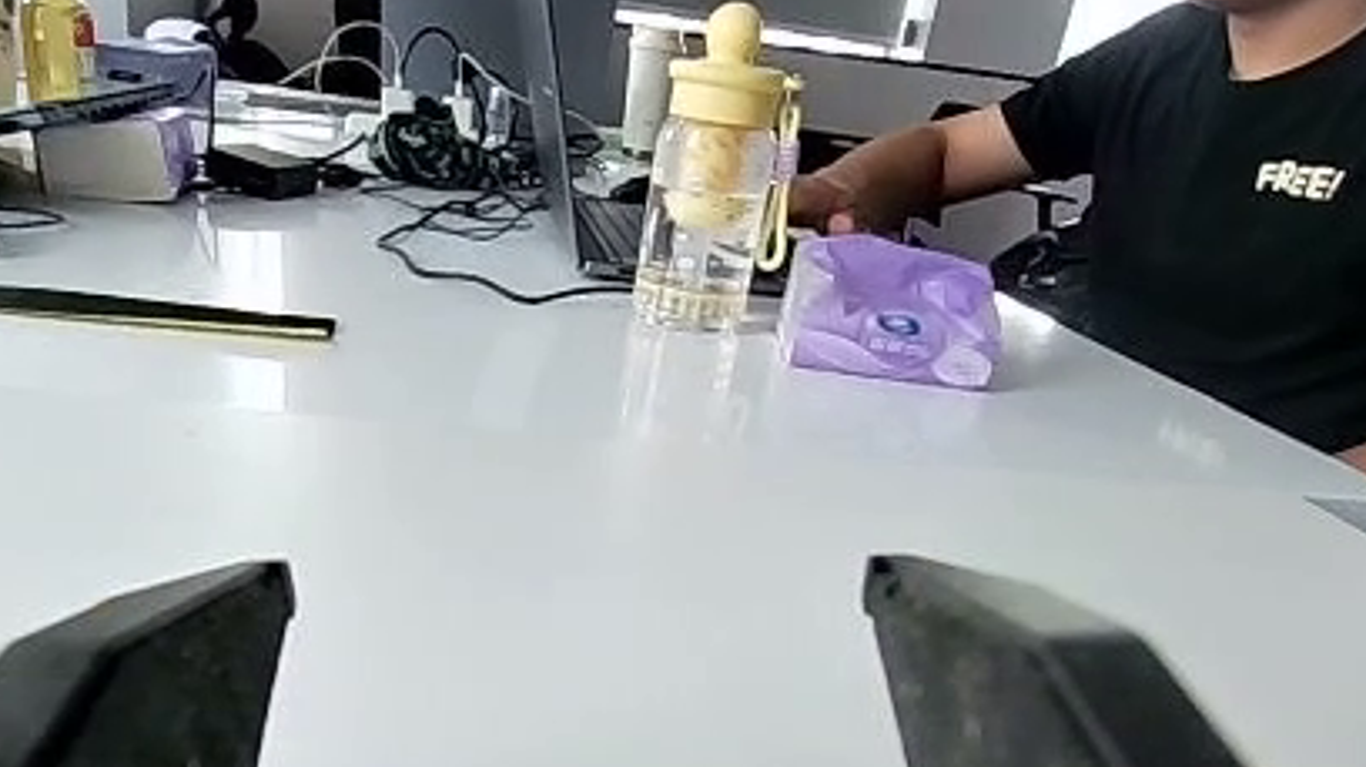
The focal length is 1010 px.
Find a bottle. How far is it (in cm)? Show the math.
Pixel: (724, 149)
Edge pixels: (657, 158), (790, 178)
Size in pixels = sqrt((790 - 657)^2 + (178 - 158)^2) = 134 px
Real size: about 8.4 cm
Distance from the camera = focal length * real size / size in pixels = 1010 * 8.4 / 134 = 63.3 cm
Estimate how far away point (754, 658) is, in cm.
30.2
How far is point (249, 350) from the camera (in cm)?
50.3
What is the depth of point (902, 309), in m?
0.60
